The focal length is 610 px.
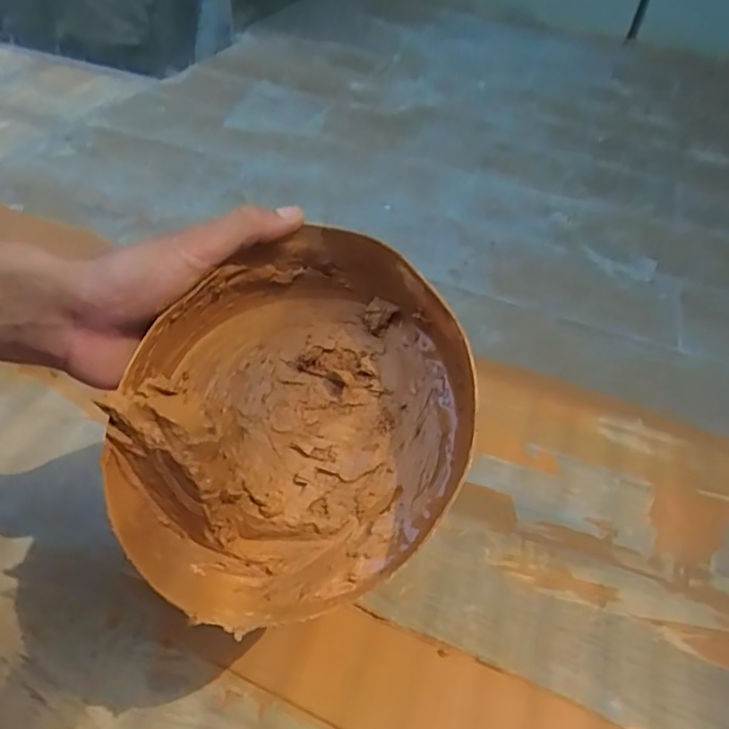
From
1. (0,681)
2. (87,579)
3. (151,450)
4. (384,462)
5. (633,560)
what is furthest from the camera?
(633,560)

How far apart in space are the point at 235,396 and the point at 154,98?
898 mm

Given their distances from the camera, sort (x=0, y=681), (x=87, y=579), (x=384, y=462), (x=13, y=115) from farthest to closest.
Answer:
1. (x=13, y=115)
2. (x=87, y=579)
3. (x=0, y=681)
4. (x=384, y=462)

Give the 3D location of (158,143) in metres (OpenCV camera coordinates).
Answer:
(-0.311, -0.333, 0.918)

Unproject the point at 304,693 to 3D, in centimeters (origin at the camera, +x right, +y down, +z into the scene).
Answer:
(-3.7, 20.7, 38.2)

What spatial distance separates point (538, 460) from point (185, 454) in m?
0.356

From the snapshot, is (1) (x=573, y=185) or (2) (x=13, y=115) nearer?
(1) (x=573, y=185)

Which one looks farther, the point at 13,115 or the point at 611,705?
the point at 13,115

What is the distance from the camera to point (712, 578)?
0.470 m

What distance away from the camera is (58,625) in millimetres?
400

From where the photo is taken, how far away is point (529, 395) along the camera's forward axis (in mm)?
600

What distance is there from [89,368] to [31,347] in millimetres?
28

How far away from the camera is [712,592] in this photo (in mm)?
463

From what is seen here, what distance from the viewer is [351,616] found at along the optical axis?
1.372 feet

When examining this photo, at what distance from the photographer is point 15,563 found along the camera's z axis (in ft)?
1.404

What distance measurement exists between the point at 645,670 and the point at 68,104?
4.900 ft

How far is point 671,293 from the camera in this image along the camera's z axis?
0.768m

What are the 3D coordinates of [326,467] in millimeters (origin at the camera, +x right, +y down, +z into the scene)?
(-20, 53, 314)

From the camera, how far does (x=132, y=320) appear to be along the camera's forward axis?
0.961 feet

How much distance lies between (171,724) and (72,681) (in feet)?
0.227

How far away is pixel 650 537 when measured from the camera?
1.615ft

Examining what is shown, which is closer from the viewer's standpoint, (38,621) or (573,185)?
(38,621)

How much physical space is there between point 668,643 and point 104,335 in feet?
1.392
